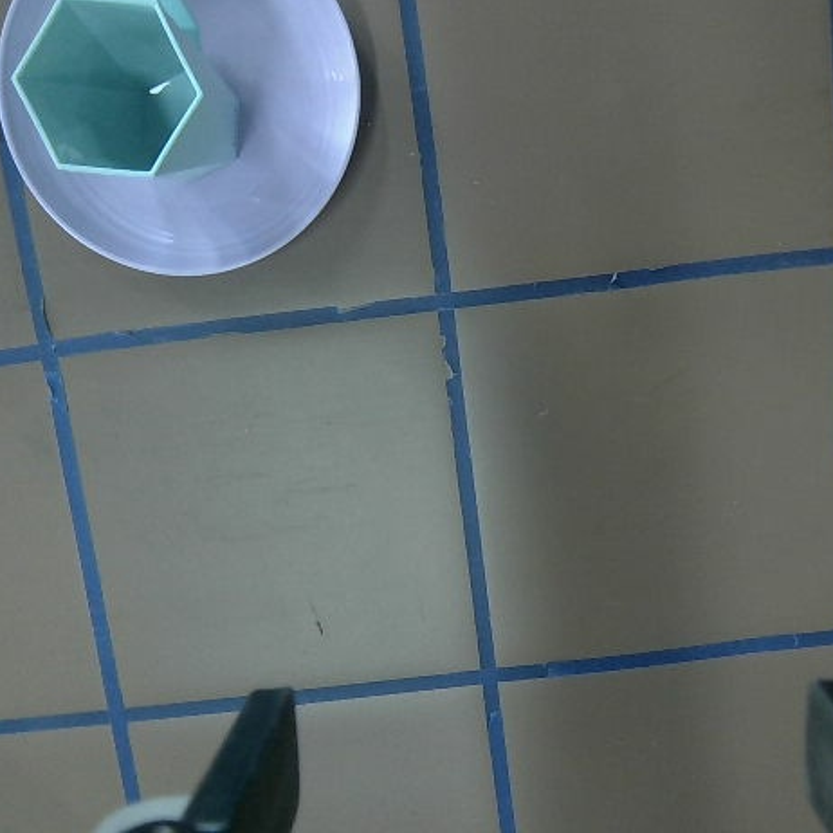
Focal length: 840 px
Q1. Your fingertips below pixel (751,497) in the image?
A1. yes

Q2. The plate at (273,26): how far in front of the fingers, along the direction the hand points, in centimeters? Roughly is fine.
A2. 34

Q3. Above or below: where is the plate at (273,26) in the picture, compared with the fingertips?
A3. above

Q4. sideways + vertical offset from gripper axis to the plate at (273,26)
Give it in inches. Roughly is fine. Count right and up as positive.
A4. (-5, 9)

